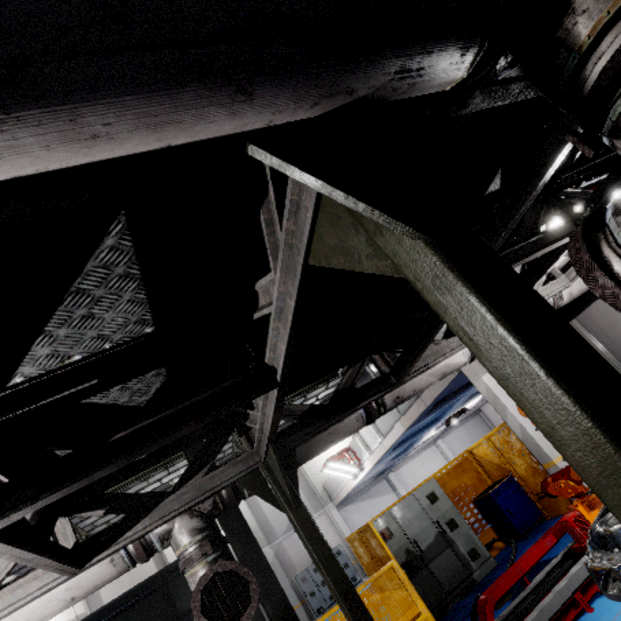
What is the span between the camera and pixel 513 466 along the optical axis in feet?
32.2

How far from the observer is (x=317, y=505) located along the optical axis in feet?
76.1

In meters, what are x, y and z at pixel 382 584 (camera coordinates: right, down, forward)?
(1.27, 4.82, 7.25)

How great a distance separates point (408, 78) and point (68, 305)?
223cm

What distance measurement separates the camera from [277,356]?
310cm

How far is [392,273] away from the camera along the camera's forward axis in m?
1.63

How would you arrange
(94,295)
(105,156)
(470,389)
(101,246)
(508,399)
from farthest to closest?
(470,389)
(508,399)
(94,295)
(101,246)
(105,156)

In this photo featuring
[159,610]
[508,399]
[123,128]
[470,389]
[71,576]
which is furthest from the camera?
[470,389]

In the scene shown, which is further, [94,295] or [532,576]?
[532,576]

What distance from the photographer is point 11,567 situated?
3913 millimetres

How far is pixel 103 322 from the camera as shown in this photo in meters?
2.91

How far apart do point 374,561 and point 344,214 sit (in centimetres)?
861

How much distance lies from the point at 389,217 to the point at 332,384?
23.4m

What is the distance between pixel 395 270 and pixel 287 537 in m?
23.8

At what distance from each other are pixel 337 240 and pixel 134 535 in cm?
384

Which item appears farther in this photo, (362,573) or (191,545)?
(362,573)

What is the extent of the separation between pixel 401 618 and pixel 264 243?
23.3 feet

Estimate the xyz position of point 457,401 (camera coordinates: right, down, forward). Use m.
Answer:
(5.78, 3.63, 16.56)

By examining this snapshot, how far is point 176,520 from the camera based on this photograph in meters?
4.43

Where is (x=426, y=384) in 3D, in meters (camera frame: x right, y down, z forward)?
(1.63, 1.05, 5.97)

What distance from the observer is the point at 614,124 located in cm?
156

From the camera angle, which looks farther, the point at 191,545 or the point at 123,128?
the point at 191,545

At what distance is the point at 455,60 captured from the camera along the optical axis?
1442 mm
